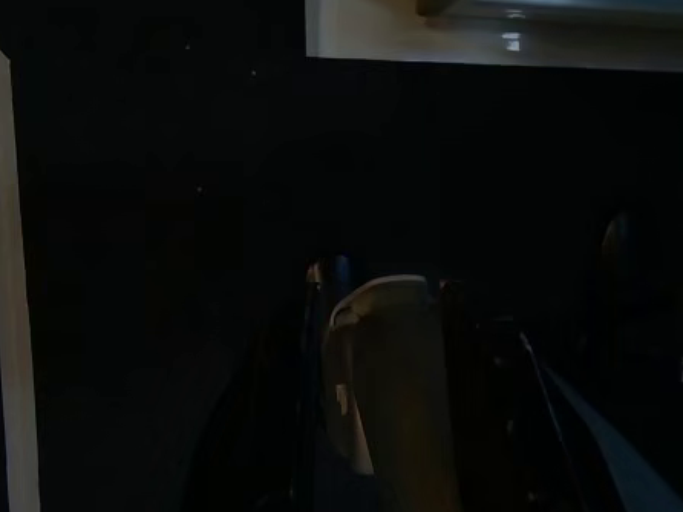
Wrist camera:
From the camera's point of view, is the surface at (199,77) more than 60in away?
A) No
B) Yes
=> A)
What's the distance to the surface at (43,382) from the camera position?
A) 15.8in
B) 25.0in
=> B)
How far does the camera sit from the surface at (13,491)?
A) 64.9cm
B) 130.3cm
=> A)
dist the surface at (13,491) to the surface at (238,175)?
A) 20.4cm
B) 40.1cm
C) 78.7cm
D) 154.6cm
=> B)
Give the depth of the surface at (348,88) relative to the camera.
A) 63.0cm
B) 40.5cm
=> A)
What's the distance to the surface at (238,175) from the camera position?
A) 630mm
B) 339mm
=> A)
